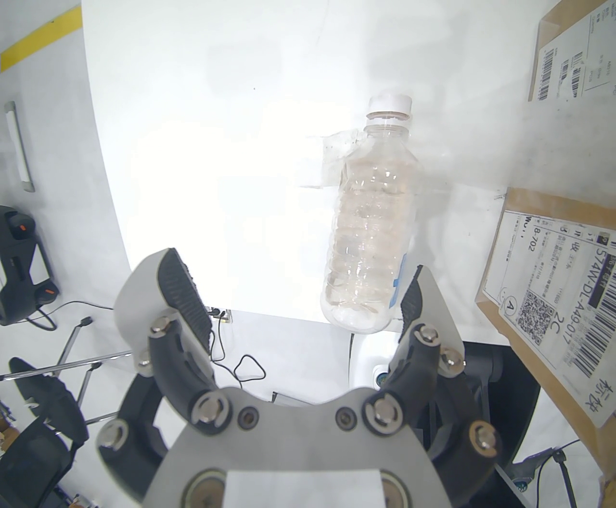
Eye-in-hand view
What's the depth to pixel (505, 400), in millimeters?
Approx. 564 mm
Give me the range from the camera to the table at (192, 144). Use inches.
Approx. 9.3 in
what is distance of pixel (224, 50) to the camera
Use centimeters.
Approx. 20.0 cm
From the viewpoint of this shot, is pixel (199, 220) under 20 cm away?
No
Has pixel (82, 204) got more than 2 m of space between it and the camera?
No
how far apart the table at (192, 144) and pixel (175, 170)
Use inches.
Approx. 1.4 in
